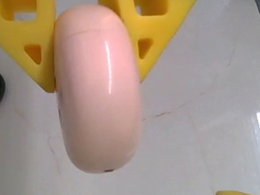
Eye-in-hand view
The span of the case @ 99,98 along its longest direction is two inches.
Measured from the camera, the case @ 99,98 is three inches away.
